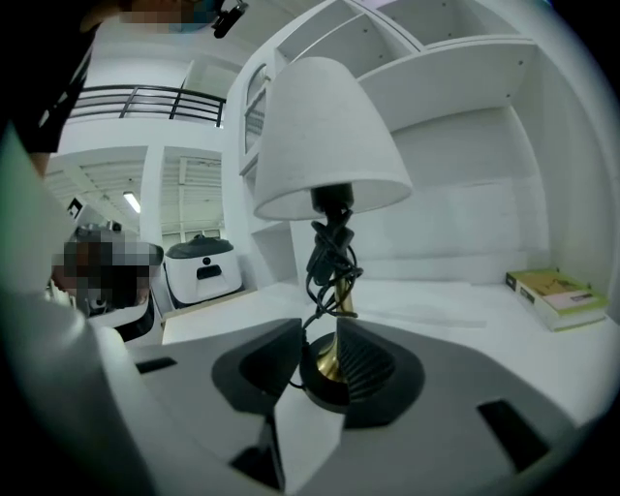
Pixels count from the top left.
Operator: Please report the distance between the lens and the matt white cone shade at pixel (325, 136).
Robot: Roughly 7.8 cm.
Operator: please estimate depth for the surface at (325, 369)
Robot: It's roughly 13.5 cm from the lens.
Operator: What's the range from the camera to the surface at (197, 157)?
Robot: That's 155.1 cm.
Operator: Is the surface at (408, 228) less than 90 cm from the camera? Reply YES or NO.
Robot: YES
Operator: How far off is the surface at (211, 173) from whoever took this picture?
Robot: The surface at (211, 173) sits about 229.6 cm away.
